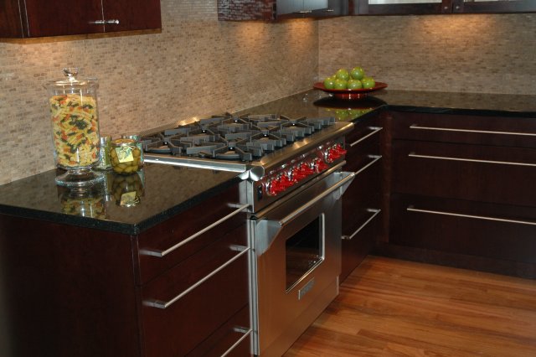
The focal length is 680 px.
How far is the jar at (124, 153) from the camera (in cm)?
233.4
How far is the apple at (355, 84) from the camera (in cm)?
405.8
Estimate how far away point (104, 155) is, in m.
2.381
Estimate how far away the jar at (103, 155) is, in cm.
240.2
